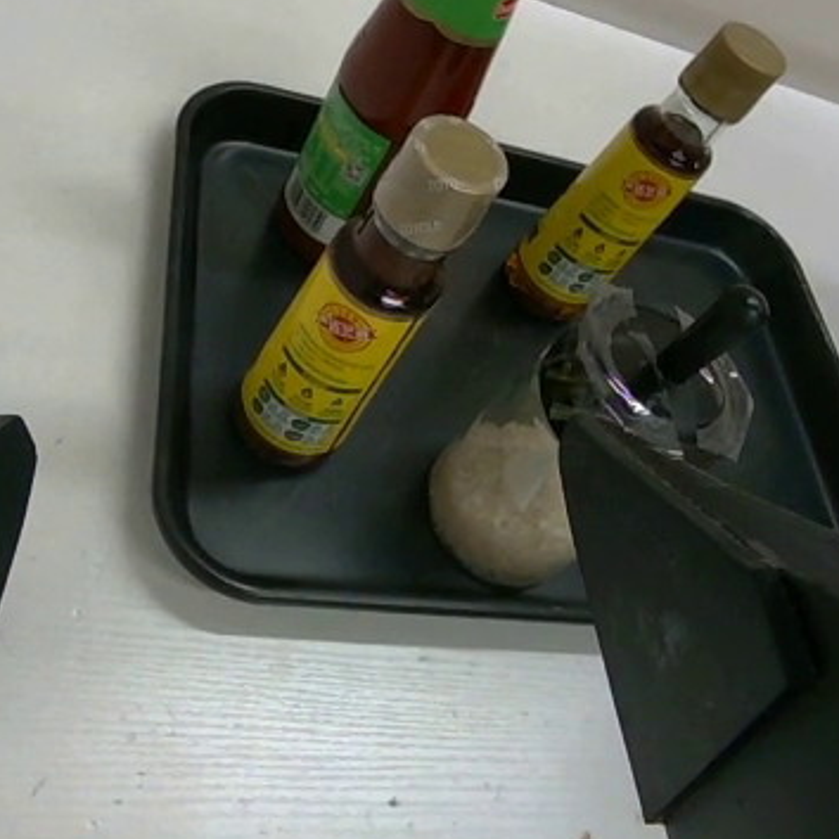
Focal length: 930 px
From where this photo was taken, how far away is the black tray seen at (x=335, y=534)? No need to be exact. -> about 13 inches
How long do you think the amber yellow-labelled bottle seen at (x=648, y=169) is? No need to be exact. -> about 6 inches
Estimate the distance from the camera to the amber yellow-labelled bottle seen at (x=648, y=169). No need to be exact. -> about 14 inches
